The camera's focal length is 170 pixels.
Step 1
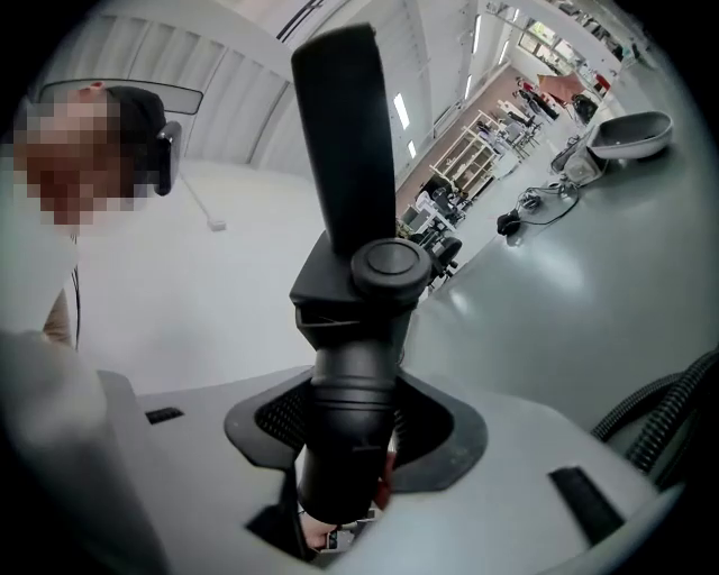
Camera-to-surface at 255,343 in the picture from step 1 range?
It's roughly 57.1 cm from the lens.
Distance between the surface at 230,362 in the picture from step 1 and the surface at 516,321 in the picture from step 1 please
98.8 cm or so.
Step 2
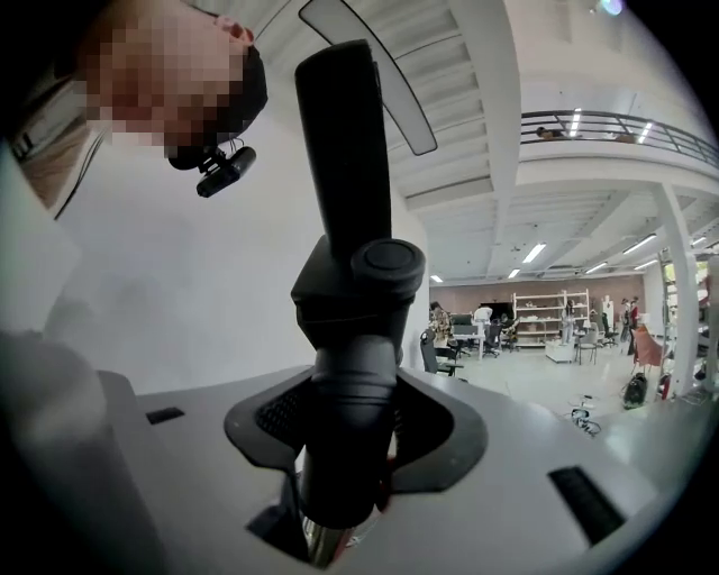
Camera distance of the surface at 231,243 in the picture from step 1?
Somewhere near 80.4 cm.
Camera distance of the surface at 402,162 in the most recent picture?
Estimated at 157.8 cm.
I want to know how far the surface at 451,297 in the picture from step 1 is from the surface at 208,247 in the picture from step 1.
Somewhere around 145.1 cm.
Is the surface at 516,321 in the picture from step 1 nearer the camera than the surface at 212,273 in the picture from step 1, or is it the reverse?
It's the surface at 516,321 in the picture from step 1.
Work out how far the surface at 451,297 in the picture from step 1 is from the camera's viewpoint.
It's 105.8 cm away.
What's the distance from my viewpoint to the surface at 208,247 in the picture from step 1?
Somewhere near 68.2 cm.
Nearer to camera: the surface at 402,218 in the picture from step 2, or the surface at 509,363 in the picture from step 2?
It looks like the surface at 402,218 in the picture from step 2 is nearer.
